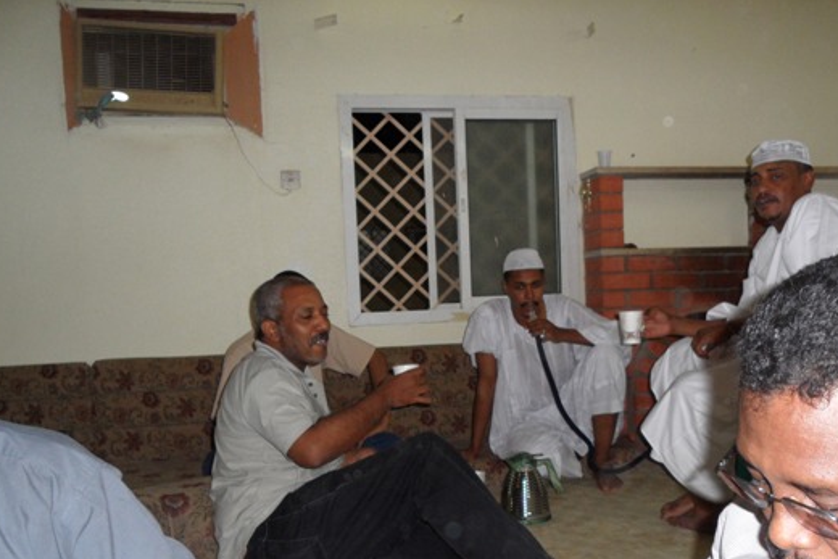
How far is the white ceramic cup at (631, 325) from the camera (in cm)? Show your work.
Endpoints: (632, 309), (631, 346)
Real size ~ 10.7 cm
Size in the image = sqrt((632 - 631)**2 + (346 - 309)**2) = 37 px
Focal length ~ 800 px
Depth = focal length * real size / size in the image = 800 * 10.7 / 37 = 231.4 cm
